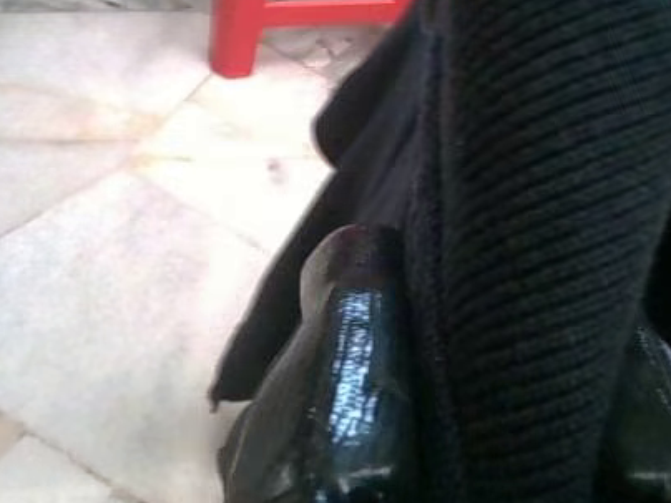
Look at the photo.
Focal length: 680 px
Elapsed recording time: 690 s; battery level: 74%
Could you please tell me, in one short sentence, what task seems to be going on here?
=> The gripper seems to be handling a piece of dark fabric, perhaps a garment.
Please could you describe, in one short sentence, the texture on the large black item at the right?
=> It has a ribbed texture of closely spaced raised lines.
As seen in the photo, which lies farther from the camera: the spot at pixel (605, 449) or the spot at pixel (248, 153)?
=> The spot at pixel (248, 153).
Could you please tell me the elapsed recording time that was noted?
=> 690 s
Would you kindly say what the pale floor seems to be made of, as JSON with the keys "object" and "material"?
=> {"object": "floor", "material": "marble or similar stone"}
